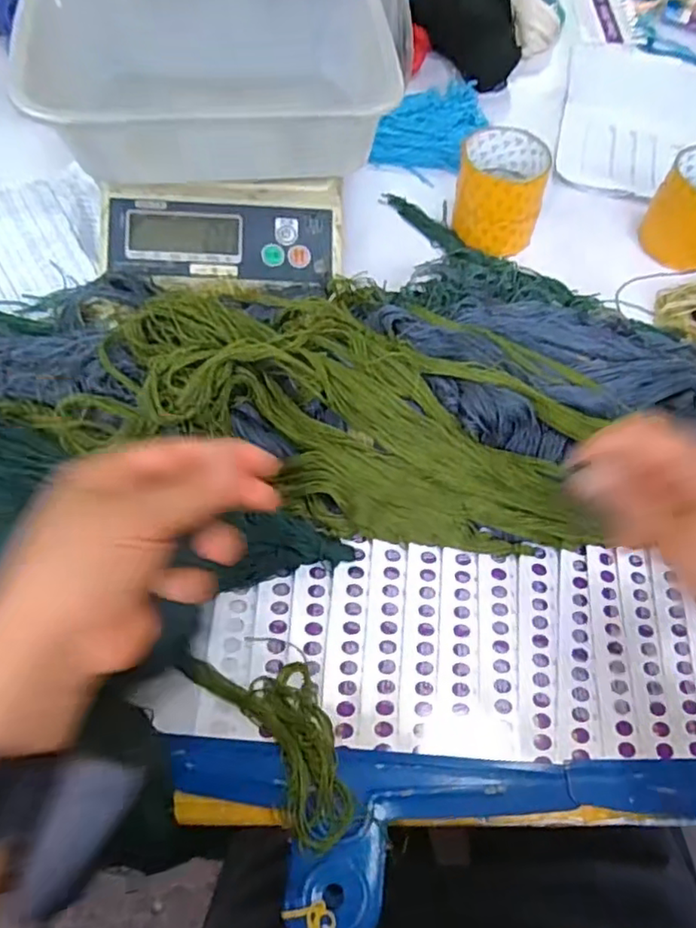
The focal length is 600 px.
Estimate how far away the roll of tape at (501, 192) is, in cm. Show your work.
Edges: (518, 128), (486, 255)
Real size ≈ 12.5 cm
Size in pixels = √((518 - 486)² + (255 - 128)²) = 131 px
Distance = focal length · real size / size in pixels = 600 · 12.5 / 131 = 57.3 cm
